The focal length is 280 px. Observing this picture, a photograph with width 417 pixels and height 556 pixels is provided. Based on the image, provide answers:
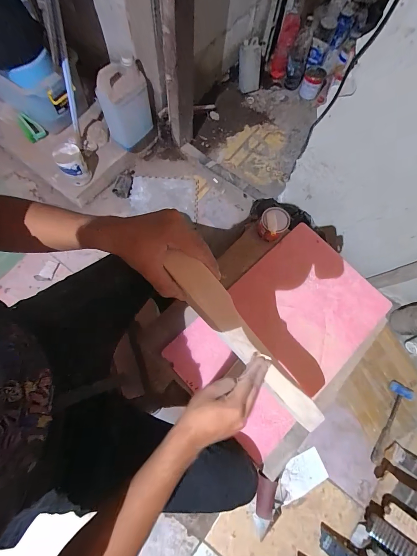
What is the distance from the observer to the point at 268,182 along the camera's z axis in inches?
52.38

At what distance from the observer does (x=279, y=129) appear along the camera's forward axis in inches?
56.17

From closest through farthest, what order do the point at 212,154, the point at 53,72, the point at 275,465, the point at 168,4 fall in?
the point at 275,465 < the point at 168,4 < the point at 53,72 < the point at 212,154

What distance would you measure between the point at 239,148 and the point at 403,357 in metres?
1.164

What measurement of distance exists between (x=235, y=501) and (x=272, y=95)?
172.9 cm

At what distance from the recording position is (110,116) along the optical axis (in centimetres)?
110.6

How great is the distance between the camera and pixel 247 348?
1.342 ft

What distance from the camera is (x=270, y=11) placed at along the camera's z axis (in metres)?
1.317

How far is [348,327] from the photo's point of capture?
0.721 m

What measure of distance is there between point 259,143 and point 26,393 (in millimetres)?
1389

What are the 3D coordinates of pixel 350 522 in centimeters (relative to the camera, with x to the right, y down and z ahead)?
(46.7, 80.4, 92.1)

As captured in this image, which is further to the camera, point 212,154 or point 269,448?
point 212,154

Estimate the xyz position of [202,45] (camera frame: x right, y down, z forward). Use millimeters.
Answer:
(-25, -1029, 1241)

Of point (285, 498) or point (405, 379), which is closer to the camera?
point (285, 498)

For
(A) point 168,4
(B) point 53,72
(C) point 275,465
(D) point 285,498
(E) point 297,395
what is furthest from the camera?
(B) point 53,72

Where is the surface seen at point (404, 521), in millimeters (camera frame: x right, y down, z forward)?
(623, 773, 893)

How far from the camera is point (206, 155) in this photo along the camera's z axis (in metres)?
1.364

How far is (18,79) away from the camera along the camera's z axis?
1.031 meters

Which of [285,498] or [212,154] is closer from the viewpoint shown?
[285,498]

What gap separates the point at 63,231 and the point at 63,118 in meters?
1.097

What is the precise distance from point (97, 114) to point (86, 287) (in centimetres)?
97.9

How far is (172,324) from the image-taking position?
0.746 metres

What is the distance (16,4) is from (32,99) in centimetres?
27.8
